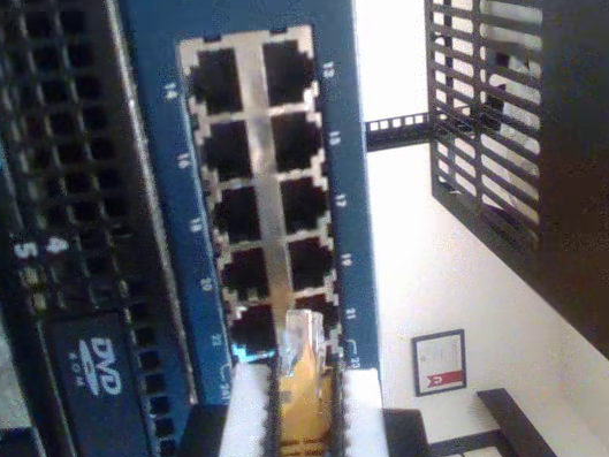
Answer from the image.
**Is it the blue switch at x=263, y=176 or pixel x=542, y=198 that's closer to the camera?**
blue switch at x=263, y=176

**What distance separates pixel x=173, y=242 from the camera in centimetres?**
14.9

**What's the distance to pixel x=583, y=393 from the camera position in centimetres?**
487.0

